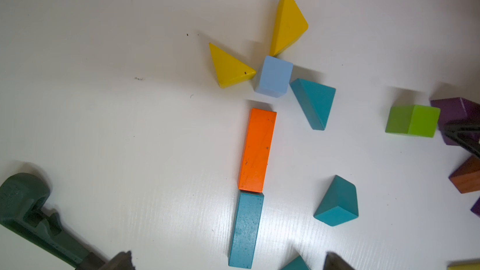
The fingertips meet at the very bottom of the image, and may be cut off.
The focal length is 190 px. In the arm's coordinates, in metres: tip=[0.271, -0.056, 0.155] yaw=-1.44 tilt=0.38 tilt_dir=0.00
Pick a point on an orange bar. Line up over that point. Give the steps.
Orange bar: pixel (257, 149)
Spot straight below the gripper: (221, 183)
Gap right in the image: about 0.042 m
Gap up in the image: about 0.041 m
Image right, in the arm's axes = (cos(yaw), sin(yaw)) = (cos(-1.44), sin(-1.44)) = (0.130, -0.991)
Image up, in the arm's axes = (-sin(yaw), cos(yaw)) = (0.991, 0.130)
Move = gap right * image right + gap up * image up = 0.042 * (0.130, -0.991) + 0.041 * (0.991, 0.130) = (0.046, -0.036) m
Target = tip + move = (0.271, -0.056) + (0.046, -0.036) = (0.317, -0.092) m
Distance to move = sqrt(0.046^2 + (-0.036)^2) = 0.058 m
Lined up before moving (within 0.02 m)? 0.058 >= 0.02, so no
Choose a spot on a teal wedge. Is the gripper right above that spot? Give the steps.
Teal wedge: pixel (315, 103)
Spot straight below the gripper: (221, 183)
Gap right in the image: about 0.097 m
Gap up in the image: about 0.087 m
Image right, in the arm's axes = (cos(yaw), sin(yaw)) = (cos(-1.44), sin(-1.44)) = (0.130, -0.991)
Image up, in the arm's axes = (-sin(yaw), cos(yaw)) = (0.991, 0.130)
Move = gap right * image right + gap up * image up = 0.097 * (0.130, -0.991) + 0.087 * (0.991, 0.130) = (0.099, -0.085) m
Target = tip + move = (0.271, -0.056) + (0.099, -0.085) = (0.370, -0.141) m
Distance to move = sqrt(0.099^2 + (-0.085)^2) = 0.130 m
Lined up (within 0.02 m)? 0.130 >= 0.02, so no
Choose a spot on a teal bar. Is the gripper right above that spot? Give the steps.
Teal bar: pixel (247, 229)
Spot straight below the gripper: (221, 183)
Gap right in the image: about 0.031 m
Gap up in the image: about -0.049 m
Image right, in the arm's axes = (cos(yaw), sin(yaw)) = (cos(-1.44), sin(-1.44)) = (0.130, -0.991)
Image up, in the arm's axes = (-sin(yaw), cos(yaw)) = (0.991, 0.130)
Move = gap right * image right + gap up * image up = 0.031 * (0.130, -0.991) + (-0.049) * (0.991, 0.130) = (-0.045, -0.037) m
Target = tip + move = (0.271, -0.056) + (-0.045, -0.037) = (0.226, -0.093) m
Distance to move = sqrt((-0.045)^2 + (-0.037)^2) = 0.058 m
Lined up (within 0.02 m)? 0.058 >= 0.02, so no
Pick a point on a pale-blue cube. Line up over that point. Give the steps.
Pale-blue cube: pixel (274, 76)
Spot straight below the gripper: (221, 183)
Gap right in the image: about 0.054 m
Gap up in the image: about 0.113 m
Image right, in the arm's axes = (cos(yaw), sin(yaw)) = (cos(-1.44), sin(-1.44)) = (0.130, -0.991)
Image up, in the arm's axes = (-sin(yaw), cos(yaw)) = (0.991, 0.130)
Move = gap right * image right + gap up * image up = 0.054 * (0.130, -0.991) + 0.113 * (0.991, 0.130) = (0.119, -0.039) m
Target = tip + move = (0.271, -0.056) + (0.119, -0.039) = (0.390, -0.095) m
Distance to move = sqrt(0.119^2 + (-0.039)^2) = 0.125 m
Lined up before moving (within 0.02 m)? 0.125 >= 0.02, so no
